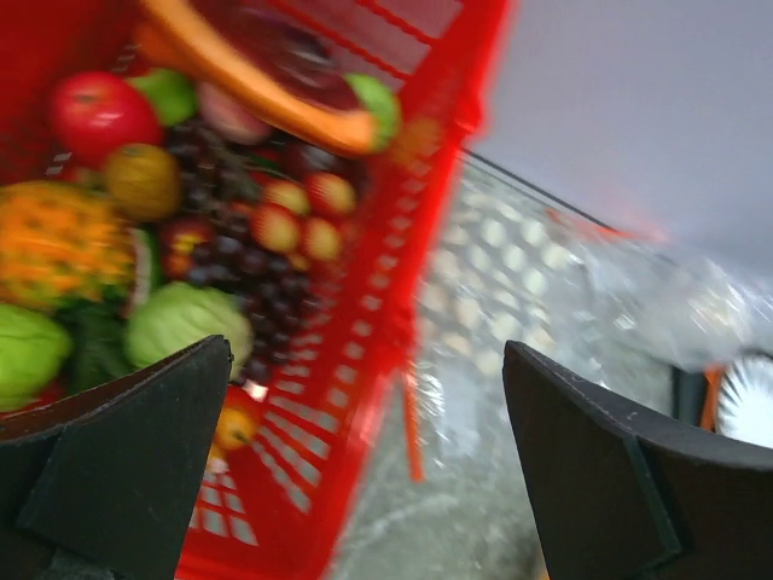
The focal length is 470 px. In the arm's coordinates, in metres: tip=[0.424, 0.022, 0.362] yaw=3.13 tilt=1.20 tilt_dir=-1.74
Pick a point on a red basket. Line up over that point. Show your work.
Red basket: at (269, 518)
Spot straight below the gripper: (253, 401)
Gap right in the picture ≈ 0.001 m
Gap up in the picture ≈ -0.075 m
Picture right, in the arm's axes = (cos(yaw), sin(yaw)) = (cos(3.13), sin(3.13)) = (-1.000, 0.012)
Picture up, in the arm's axes = (-sin(yaw), cos(yaw)) = (-0.012, -1.000)
Move = gap right × picture right + gap up × picture up = 0.001 × (-1.000, 0.012) + (-0.075) × (-0.012, -1.000) = (0.000, 0.075) m
Target = tip + move = (0.424, 0.022) + (0.000, 0.075) = (0.424, 0.097) m
Distance to move = √(0.000² + 0.075²) = 0.075 m
Already lined up (within 0.02 m)? 0.075 ≥ 0.02, so no
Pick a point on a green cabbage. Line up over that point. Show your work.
Green cabbage: at (181, 314)
Spot straight below the gripper: (253, 401)
Gap right in the picture ≈ -0.066 m
Gap up in the picture ≈ 0.060 m
Picture right, in the arm's axes = (cos(yaw), sin(yaw)) = (cos(3.13), sin(3.13)) = (-1.000, 0.012)
Picture up, in the arm's axes = (-sin(yaw), cos(yaw)) = (-0.012, -1.000)
Move = gap right × picture right + gap up × picture up = -0.066 × (-1.000, 0.012) + 0.060 × (-0.012, -1.000) = (0.065, -0.061) m
Target = tip + move = (0.424, 0.022) + (0.065, -0.061) = (0.489, -0.039) m
Distance to move = √(0.065² + (-0.061)²) = 0.089 m
Already lined up (within 0.02 m)? 0.089 ≥ 0.02, so no
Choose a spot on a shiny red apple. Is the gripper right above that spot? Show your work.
Shiny red apple: at (100, 115)
Spot straight below the gripper: (253, 401)
Gap right in the picture ≈ -0.142 m
Gap up in the picture ≈ 0.204 m
Picture right, in the arm's axes = (cos(yaw), sin(yaw)) = (cos(3.13), sin(3.13)) = (-1.000, 0.012)
Picture up, in the arm's axes = (-sin(yaw), cos(yaw)) = (-0.012, -1.000)
Move = gap right × picture right + gap up × picture up = -0.142 × (-1.000, 0.012) + 0.204 × (-0.012, -1.000) = (0.140, -0.206) m
Target = tip + move = (0.424, 0.022) + (0.140, -0.206) = (0.564, -0.184) m
Distance to move = √(0.140² + (-0.206)²) = 0.249 m
Lined up (within 0.02 m)? 0.249 ≥ 0.02, so no
